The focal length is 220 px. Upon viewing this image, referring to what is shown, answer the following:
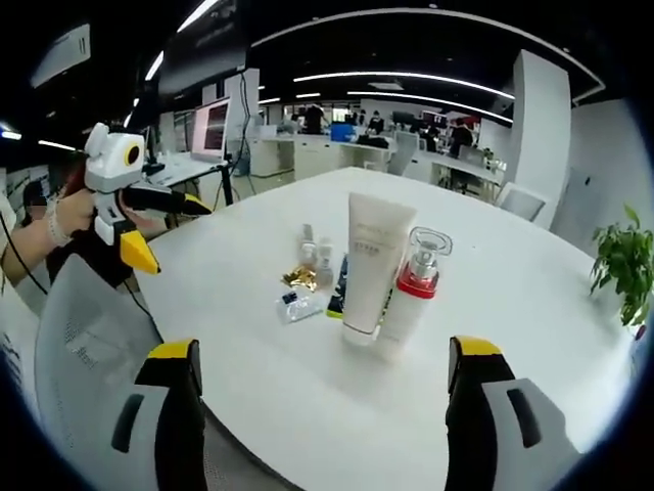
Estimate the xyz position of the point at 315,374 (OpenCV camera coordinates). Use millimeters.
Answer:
(-10, 151, 224)

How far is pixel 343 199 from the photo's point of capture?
0.715 meters

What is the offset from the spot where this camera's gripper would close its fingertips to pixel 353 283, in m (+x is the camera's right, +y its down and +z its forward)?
(0.019, -0.018, 0.089)

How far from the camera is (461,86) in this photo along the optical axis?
3.389 m

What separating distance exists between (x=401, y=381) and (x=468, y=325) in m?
0.154

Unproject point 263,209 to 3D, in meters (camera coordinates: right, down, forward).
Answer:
(-0.183, -0.114, 0.637)

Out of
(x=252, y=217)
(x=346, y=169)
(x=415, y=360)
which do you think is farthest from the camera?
(x=346, y=169)

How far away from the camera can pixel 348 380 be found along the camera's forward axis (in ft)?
0.715

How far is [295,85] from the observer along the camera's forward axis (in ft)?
14.652

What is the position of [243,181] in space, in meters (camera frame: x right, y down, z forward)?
(-1.378, -1.126, 3.466)

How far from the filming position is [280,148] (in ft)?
11.664

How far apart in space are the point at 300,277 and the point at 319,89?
598.0 centimetres

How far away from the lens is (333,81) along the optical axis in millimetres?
4521

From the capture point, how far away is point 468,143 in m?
2.972

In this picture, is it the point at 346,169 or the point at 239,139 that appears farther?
the point at 239,139

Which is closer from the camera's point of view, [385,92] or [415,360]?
[415,360]

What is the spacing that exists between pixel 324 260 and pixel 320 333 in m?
0.131

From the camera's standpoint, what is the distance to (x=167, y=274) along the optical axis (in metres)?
0.358

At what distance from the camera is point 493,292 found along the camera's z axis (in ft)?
1.092

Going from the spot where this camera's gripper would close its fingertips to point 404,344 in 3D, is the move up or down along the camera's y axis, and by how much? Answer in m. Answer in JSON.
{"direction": "down", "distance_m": 0.052}

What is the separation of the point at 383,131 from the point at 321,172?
3.419 meters

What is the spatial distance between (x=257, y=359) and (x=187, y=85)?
90.1cm

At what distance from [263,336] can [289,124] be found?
480.4 cm

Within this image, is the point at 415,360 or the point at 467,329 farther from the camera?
the point at 467,329

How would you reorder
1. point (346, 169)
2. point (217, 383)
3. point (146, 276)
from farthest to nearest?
point (346, 169), point (146, 276), point (217, 383)

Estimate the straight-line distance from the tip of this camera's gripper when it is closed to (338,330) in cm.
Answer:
16.5

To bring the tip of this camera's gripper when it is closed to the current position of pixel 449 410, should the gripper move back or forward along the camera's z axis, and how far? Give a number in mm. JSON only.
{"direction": "back", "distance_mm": 70}
